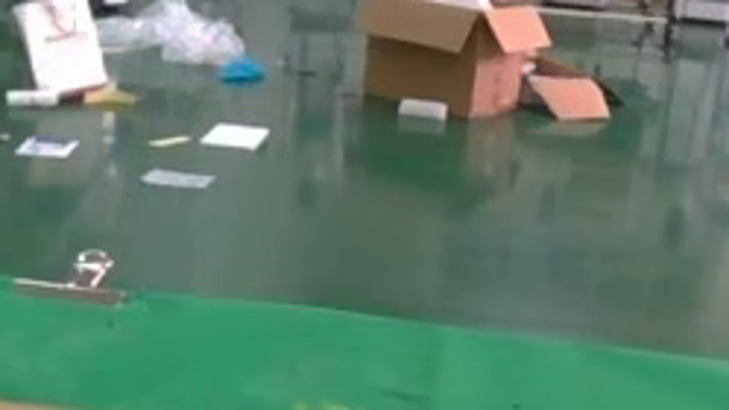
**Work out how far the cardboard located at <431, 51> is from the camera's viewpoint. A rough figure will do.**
Approximately 14 feet.

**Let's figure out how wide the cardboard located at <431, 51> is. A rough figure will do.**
Approximately 1 foot.

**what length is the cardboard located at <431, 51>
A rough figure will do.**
Approximately 2 feet.

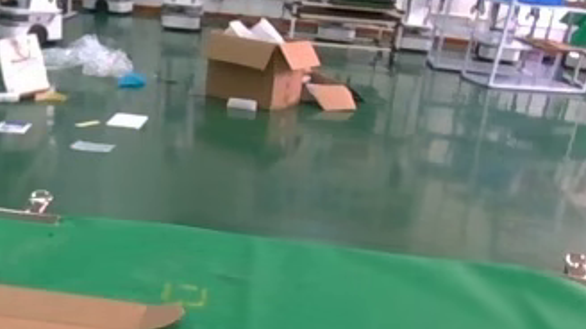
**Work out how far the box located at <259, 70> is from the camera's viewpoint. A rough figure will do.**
Approximately 13 feet.

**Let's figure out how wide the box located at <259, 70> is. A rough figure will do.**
Approximately 1 foot.

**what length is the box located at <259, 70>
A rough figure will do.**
Approximately 2 feet.

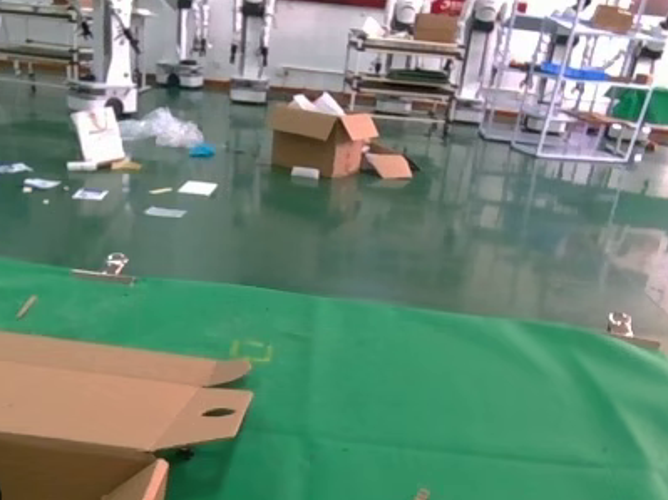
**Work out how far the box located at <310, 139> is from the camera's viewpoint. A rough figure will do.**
Approximately 14 feet.

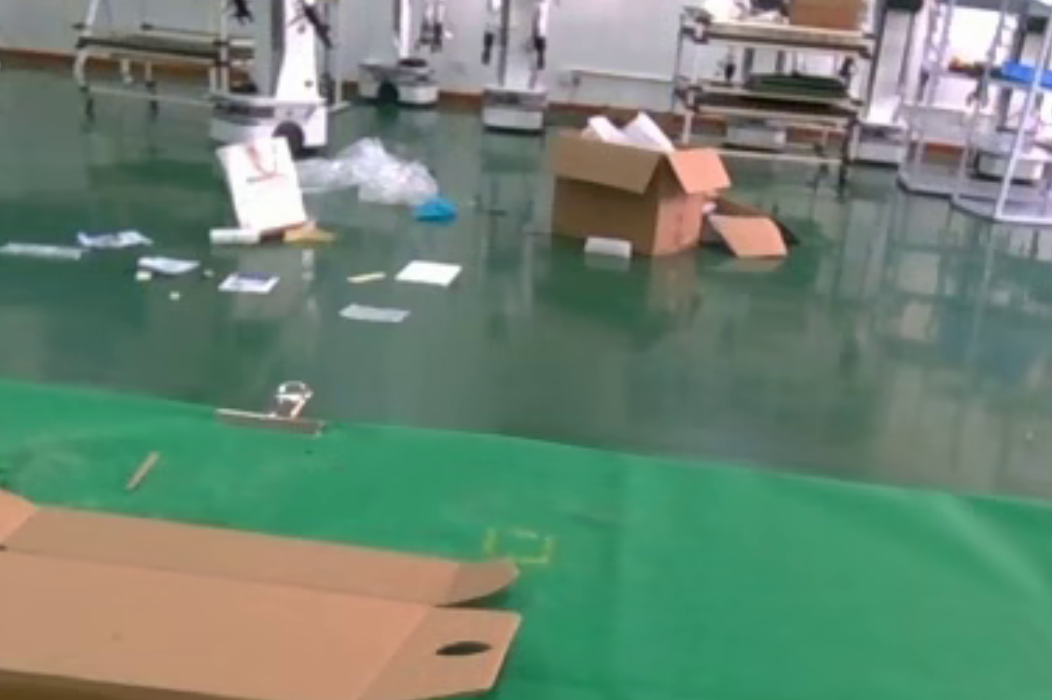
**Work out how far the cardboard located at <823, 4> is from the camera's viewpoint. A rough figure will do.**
Approximately 18 feet.

